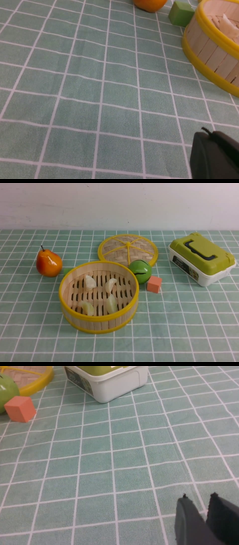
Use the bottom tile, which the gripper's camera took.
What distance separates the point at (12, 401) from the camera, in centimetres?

44.2cm from the camera.

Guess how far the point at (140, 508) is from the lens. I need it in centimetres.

Approximately 27.0cm.

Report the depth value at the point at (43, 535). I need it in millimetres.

Depth: 259mm.

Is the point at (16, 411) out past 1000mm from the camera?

Nope

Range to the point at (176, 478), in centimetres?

That's 29.8cm.

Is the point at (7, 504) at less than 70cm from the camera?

Yep

